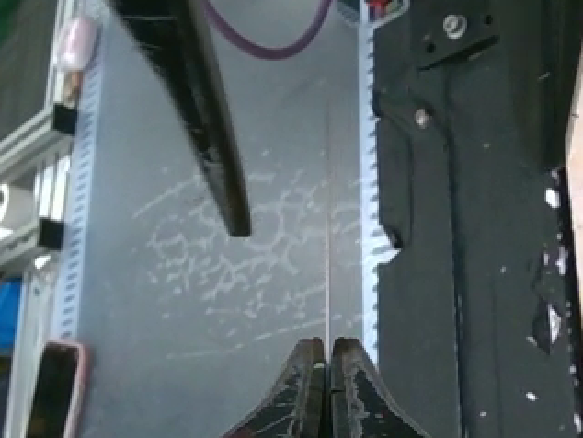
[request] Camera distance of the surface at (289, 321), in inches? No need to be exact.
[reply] About 20 inches
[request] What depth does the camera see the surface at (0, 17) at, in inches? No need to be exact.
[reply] About 145 inches
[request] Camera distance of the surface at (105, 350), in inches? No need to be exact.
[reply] About 26 inches
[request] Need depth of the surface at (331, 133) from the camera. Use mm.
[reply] About 514 millimetres
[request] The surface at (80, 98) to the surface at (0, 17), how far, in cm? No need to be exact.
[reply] About 317 centimetres
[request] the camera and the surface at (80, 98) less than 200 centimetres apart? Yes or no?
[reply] Yes
